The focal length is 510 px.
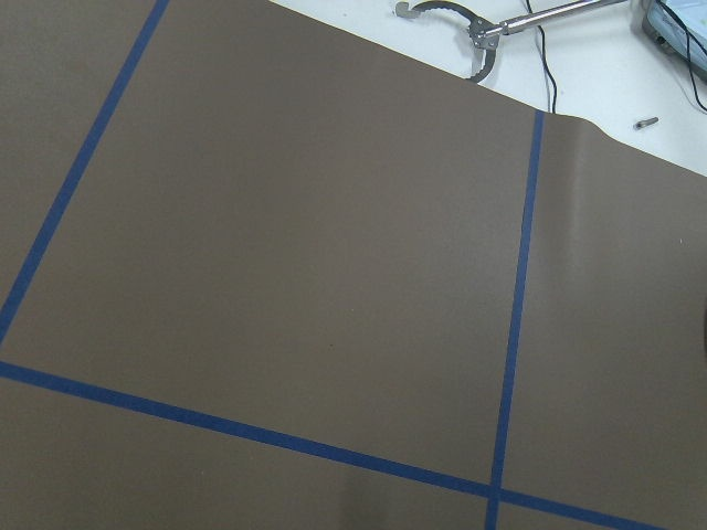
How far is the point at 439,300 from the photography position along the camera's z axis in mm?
464

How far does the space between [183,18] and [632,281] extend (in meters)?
0.512

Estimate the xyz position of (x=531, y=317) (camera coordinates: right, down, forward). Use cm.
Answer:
(16.7, 4.7, 48.4)

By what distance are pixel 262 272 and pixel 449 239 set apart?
0.585ft

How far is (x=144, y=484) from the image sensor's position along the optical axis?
1.184 ft

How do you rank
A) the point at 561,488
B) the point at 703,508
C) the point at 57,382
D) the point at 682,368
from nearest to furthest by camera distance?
the point at 57,382 → the point at 561,488 → the point at 703,508 → the point at 682,368

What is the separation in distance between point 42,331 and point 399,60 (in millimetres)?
412

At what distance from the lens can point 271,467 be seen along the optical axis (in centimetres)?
38.6

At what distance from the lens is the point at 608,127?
28.99 inches

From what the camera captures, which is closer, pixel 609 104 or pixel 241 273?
pixel 241 273

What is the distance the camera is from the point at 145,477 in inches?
14.27

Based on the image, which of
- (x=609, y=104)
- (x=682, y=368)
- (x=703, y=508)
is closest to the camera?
(x=703, y=508)

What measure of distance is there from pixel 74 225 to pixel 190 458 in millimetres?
200

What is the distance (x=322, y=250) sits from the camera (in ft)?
1.471

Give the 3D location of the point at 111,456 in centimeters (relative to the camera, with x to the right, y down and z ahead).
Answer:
(-17.1, 13.3, 36.0)

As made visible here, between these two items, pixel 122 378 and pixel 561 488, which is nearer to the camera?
pixel 122 378

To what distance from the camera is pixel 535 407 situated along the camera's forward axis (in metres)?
0.458

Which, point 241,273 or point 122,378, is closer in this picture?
point 122,378

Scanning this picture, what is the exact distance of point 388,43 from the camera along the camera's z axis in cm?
67.3

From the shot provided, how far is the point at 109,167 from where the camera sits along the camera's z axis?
1.380 ft

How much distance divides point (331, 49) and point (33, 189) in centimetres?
30.0

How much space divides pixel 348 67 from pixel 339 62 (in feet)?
0.034

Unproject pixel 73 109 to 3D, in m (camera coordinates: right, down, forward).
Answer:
(-0.234, -0.132, 0.427)
